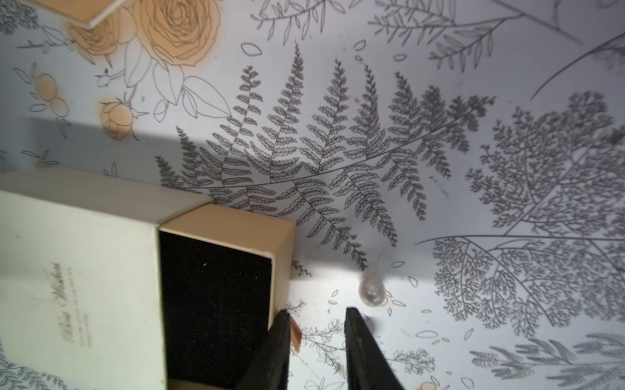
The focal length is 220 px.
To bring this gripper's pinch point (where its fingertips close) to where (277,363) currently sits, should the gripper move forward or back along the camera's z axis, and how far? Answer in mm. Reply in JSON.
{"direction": "back", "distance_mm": 20}

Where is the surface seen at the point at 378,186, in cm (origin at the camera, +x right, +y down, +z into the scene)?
(2.9, -0.5, 10.3)

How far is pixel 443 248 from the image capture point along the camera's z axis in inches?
4.19

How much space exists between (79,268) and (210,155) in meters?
0.07

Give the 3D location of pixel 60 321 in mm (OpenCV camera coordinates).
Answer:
(-123, 56, 105)

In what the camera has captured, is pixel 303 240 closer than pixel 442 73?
No

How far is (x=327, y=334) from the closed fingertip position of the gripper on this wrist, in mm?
41

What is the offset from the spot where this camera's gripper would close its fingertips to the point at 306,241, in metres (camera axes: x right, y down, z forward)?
(-0.005, -0.029, 0.019)

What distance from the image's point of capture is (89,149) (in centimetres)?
11.5

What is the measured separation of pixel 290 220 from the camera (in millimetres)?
112

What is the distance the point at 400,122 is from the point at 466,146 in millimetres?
30

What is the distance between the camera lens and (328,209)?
0.356ft

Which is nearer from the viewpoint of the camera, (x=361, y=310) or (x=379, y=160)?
(x=379, y=160)

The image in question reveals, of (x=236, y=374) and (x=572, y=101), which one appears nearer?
(x=572, y=101)

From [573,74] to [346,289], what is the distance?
127mm

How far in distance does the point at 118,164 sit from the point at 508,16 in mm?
186

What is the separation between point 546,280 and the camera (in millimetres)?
105

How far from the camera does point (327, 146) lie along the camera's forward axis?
101 mm

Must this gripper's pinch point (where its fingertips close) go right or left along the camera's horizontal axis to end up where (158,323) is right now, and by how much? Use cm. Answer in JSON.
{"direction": "left", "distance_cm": 6.7}

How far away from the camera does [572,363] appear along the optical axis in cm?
11.4

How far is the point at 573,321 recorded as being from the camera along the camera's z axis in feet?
0.35

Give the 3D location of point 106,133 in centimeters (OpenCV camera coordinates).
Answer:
(-10.7, -3.1, 11.2)

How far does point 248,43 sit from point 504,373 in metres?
0.20

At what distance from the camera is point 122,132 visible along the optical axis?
11.1 cm

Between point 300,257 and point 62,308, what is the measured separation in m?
0.11
